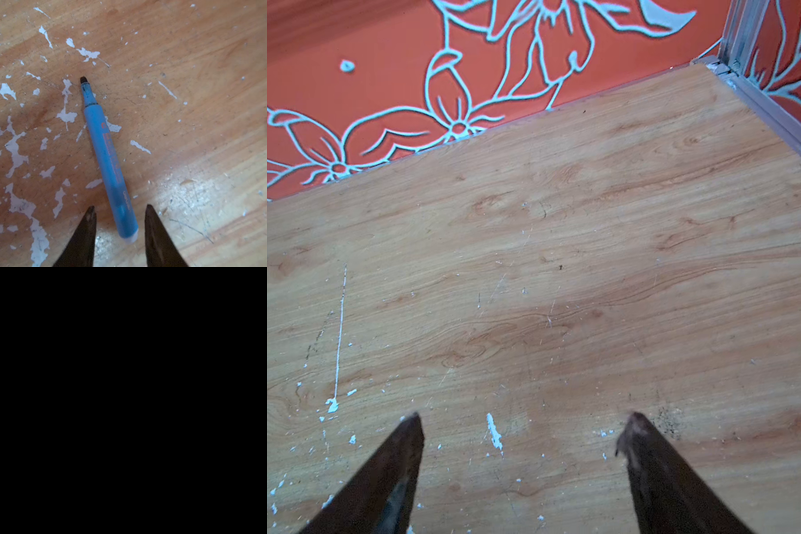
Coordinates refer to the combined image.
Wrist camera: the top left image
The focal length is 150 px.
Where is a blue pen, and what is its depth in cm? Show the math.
Pixel: (105, 157)
Opposite edges: (97, 162), (117, 156)
Size in pixels = sqrt((117 - 97)^2 + (162 - 156)^2) = 21 px
Actual size ≈ 1.5 cm
Depth = focal length * actual size / size in pixels = 150 * 1.5 / 21 = 10.7 cm
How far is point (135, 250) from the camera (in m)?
0.118
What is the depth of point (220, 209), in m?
0.118
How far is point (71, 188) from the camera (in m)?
0.124
